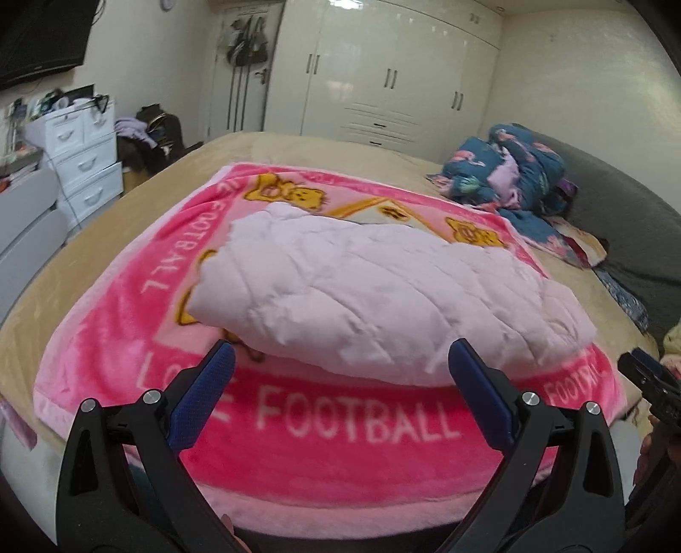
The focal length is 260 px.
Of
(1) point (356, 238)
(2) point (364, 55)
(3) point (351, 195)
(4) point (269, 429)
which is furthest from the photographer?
(2) point (364, 55)

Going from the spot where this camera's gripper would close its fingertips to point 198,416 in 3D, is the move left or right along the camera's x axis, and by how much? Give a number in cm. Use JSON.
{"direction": "left", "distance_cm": 4.9}

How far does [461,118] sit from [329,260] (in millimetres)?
3047

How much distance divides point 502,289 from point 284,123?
2688 mm

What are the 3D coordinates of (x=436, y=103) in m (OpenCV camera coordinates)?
(1.042, -1.820, 2.293)

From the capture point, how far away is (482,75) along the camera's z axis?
2035mm

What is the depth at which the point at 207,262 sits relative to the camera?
21.6 cm

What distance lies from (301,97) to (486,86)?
211.1cm

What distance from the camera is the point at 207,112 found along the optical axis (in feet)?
8.478

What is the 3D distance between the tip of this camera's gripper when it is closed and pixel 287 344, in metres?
0.096

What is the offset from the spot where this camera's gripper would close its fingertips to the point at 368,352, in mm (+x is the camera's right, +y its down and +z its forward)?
(26, 39, 99)

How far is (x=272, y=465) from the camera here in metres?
0.189

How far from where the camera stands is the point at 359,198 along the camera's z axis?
2.477ft

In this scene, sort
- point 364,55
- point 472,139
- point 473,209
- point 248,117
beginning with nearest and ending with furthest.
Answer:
point 473,209
point 472,139
point 364,55
point 248,117

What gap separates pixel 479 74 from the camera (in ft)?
6.647

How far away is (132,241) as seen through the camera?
38.1 centimetres

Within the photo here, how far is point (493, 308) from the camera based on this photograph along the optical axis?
285 mm

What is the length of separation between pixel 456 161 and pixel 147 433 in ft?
4.636

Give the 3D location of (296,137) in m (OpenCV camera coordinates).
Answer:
(-0.284, -0.872, 1.545)

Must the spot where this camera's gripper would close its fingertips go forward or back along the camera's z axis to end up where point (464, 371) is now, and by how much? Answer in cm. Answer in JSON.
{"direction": "back", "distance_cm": 3.4}

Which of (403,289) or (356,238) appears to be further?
(356,238)

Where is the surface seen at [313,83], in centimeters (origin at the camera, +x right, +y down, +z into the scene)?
(-26.3, -187.0, 212.5)

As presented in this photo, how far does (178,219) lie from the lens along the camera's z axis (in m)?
0.464

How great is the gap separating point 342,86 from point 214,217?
2421 mm

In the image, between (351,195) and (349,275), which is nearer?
(349,275)

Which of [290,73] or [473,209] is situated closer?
[473,209]

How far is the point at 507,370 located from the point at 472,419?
0.074 meters
